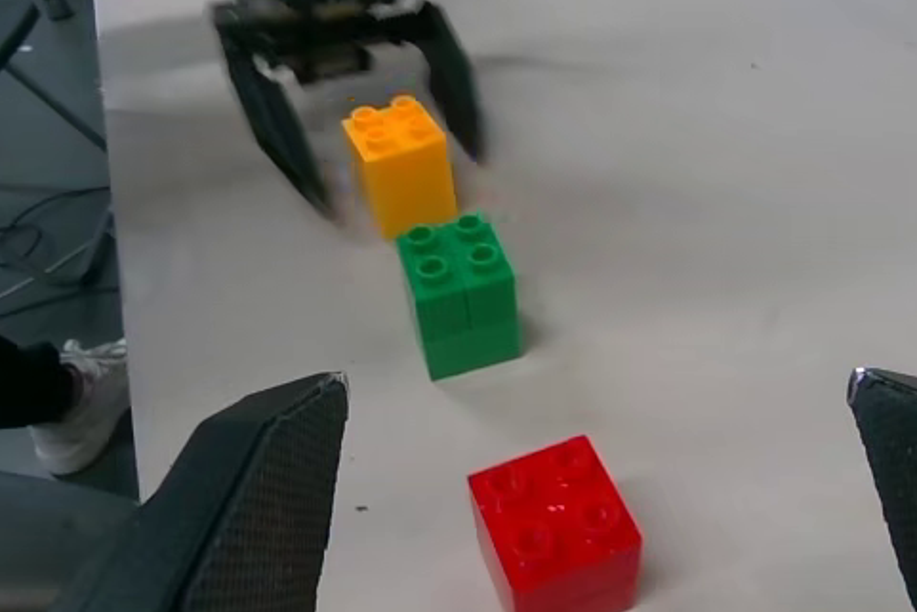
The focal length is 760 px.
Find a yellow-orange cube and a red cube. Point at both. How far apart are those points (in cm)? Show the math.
Yellow-orange cube: at (399, 143), depth ≈ 26.3 cm
Red cube: at (561, 542), depth ≈ 16.1 cm
Difference in the image plane ≈ 12.0 cm
Depth difference = 26.3 - 16.1 = 10.2 cm
Straight-line distance = √(difference in the image plane² + depth difference²) = √(12.0² + 10.2²) = 15.7 cm
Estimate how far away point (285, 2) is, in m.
0.287
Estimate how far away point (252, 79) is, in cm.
28.9
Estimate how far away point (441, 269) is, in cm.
21.7
